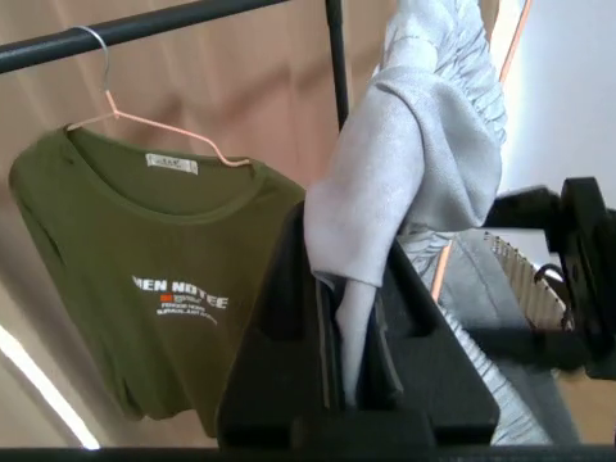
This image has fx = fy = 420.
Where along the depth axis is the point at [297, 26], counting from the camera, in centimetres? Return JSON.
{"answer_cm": 71}
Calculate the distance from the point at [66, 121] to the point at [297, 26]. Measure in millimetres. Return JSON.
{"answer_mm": 404}
